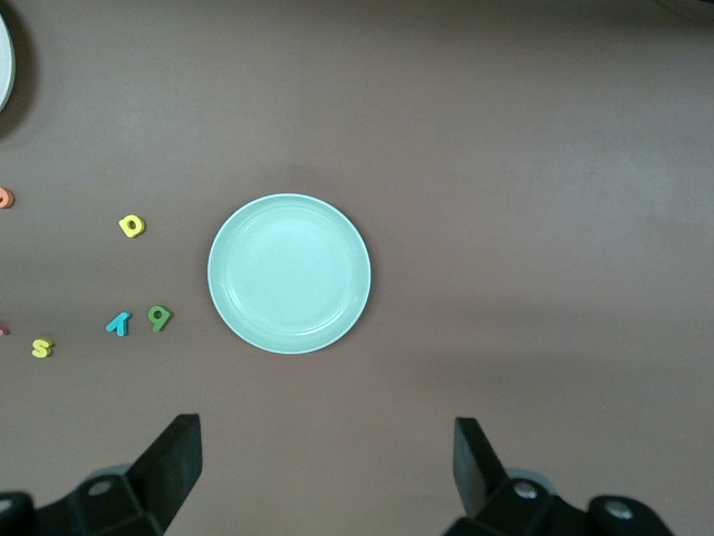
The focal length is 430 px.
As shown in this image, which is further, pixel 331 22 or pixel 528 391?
pixel 528 391

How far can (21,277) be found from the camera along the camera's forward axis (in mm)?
548

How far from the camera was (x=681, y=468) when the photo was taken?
605mm

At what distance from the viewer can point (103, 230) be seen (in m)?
0.540

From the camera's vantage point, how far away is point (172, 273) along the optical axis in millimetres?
551

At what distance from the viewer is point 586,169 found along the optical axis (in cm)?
53.7

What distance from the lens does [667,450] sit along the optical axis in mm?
600

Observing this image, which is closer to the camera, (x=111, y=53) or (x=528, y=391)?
(x=111, y=53)

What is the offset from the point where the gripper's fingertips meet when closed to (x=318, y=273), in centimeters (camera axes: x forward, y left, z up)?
(38.4, 4.2, 5.6)

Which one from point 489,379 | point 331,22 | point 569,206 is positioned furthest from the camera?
point 489,379

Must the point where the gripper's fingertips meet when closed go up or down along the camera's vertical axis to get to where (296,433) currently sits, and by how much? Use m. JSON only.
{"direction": "down", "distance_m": 0.164}

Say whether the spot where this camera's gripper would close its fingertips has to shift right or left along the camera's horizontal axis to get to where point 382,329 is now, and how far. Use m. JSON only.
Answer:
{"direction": "right", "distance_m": 0.040}

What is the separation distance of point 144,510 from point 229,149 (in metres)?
0.476

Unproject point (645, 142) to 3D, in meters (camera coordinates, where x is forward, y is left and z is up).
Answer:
(0.533, -0.356, 0.159)

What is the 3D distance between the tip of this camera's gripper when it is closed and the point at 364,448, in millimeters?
468

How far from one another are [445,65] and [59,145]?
48.0 centimetres

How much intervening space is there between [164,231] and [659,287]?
2.117ft

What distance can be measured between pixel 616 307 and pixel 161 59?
0.651 metres

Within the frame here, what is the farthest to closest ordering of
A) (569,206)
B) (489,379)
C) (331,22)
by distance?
(489,379)
(569,206)
(331,22)

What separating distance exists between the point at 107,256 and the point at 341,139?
332mm

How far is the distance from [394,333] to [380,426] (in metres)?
0.132

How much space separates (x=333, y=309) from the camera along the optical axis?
0.555 m

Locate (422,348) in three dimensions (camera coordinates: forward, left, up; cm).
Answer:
(57.1, -8.2, -10.5)

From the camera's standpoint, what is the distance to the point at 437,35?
0.510 metres

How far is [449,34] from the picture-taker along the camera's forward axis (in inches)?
20.07

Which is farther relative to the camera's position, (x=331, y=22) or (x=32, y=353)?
(x=32, y=353)

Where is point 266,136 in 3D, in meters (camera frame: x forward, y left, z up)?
(0.525, 0.114, 0.162)
